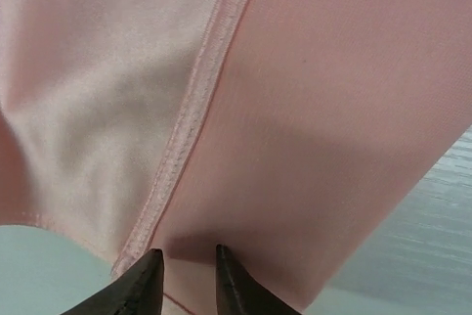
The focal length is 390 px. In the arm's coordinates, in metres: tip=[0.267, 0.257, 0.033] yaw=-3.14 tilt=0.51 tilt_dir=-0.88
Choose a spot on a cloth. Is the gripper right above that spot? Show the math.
Cloth: at (257, 111)
Spot straight below the gripper: (191, 252)
Error right in the picture: about 0.023 m
Error up in the picture: about 0.057 m
Picture right, in the arm's axes = (cos(yaw), sin(yaw)) = (cos(-3.14), sin(-3.14)) = (-1.000, -0.002)
Picture up, in the arm's axes = (-sin(yaw), cos(yaw)) = (0.002, -1.000)
Move = error right * picture right + error up * picture up = 0.023 * (-1.000, -0.002) + 0.057 * (0.002, -1.000) = (-0.023, -0.057) m
Goal = tip + move = (0.267, 0.257) + (-0.023, -0.057) = (0.244, 0.200) m
Distance to move = sqrt((-0.023)^2 + (-0.057)^2) = 0.061 m
Lined up (within 0.02 m)? 0.061 >= 0.02, so no
